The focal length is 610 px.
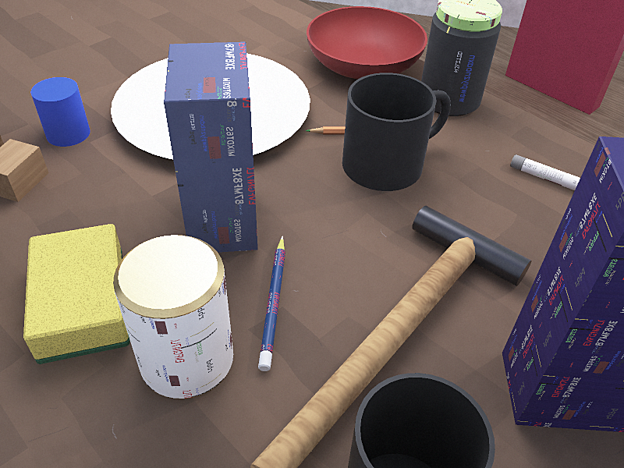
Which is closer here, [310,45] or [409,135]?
[409,135]

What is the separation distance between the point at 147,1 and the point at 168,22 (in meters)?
0.079

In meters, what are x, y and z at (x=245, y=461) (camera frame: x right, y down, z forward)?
(-0.047, 0.162, 0.433)

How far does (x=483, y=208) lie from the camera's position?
62.7 centimetres

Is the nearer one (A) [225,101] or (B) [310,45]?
(A) [225,101]

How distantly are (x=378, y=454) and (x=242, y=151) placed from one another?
0.828 ft

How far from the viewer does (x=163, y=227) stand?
0.594 metres

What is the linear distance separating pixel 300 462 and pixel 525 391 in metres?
0.169

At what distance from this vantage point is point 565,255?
0.384m

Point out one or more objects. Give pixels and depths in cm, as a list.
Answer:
- pen (272,309): 51.6 cm
- can (176,314): 39.0 cm
- hammer (391,332): 48.4 cm
- jar (462,51): 67.5 cm

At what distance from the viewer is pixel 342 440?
0.447m

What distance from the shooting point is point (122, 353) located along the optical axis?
19.40 inches

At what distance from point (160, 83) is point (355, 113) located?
0.946ft

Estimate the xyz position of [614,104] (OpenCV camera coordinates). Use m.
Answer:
(1.219, -0.524, 2.457)

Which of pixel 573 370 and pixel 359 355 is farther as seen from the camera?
pixel 359 355

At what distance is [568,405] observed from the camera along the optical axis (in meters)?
0.434

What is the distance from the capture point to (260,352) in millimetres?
488

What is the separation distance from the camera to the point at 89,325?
46.8cm
